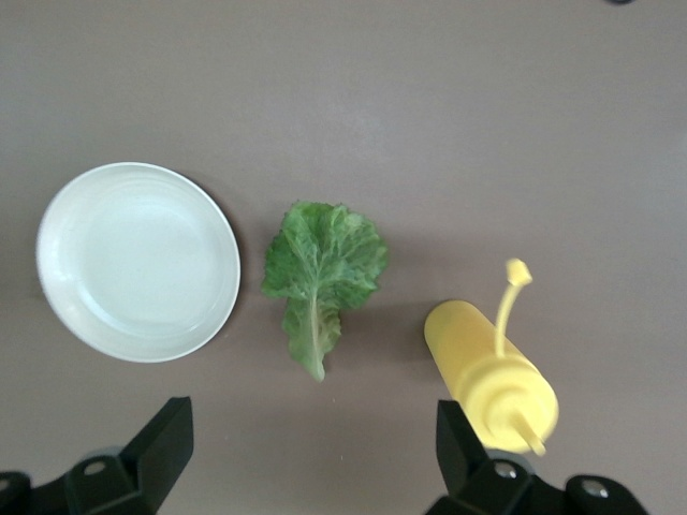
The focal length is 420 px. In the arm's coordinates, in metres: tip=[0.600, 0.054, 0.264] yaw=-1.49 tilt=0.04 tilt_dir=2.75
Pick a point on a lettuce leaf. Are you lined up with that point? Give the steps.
Lettuce leaf: at (325, 260)
Spot straight below the gripper: (336, 283)
Error right in the picture ≈ -0.010 m
Error up in the picture ≈ 0.022 m
Picture right, in the arm's axes = (cos(yaw), sin(yaw)) = (cos(-1.49), sin(-1.49)) = (0.081, -0.997)
Picture up, in the arm's axes = (-sin(yaw), cos(yaw)) = (0.997, 0.081)
Move = error right × picture right + error up × picture up = -0.010 × (0.081, -0.997) + 0.022 × (0.997, 0.081) = (0.021, 0.012) m
New position = tip + move = (0.600, 0.054) + (0.021, 0.012) = (0.621, 0.066) m
Distance to move = √(0.021² + 0.012²) = 0.024 m
Lined up (within 0.02 m)? 0.024 ≥ 0.02, so no
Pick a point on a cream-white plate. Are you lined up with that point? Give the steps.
Cream-white plate: at (136, 251)
Spot straight below the gripper: (336, 283)
Error right in the picture ≈ -0.203 m
Error up in the picture ≈ 0.030 m
Picture right, in the arm's axes = (cos(yaw), sin(yaw)) = (cos(-1.49), sin(-1.49)) = (0.081, -0.997)
Picture up, in the arm's axes = (-sin(yaw), cos(yaw)) = (0.997, 0.081)
Move = error right × picture right + error up × picture up = -0.203 × (0.081, -0.997) + 0.030 × (0.997, 0.081) = (0.013, 0.205) m
New position = tip + move = (0.600, 0.054) + (0.013, 0.205) = (0.613, 0.259) m
Distance to move = √(0.013² + 0.205²) = 0.205 m
Lined up (within 0.02 m)? 0.205 ≥ 0.02, so no
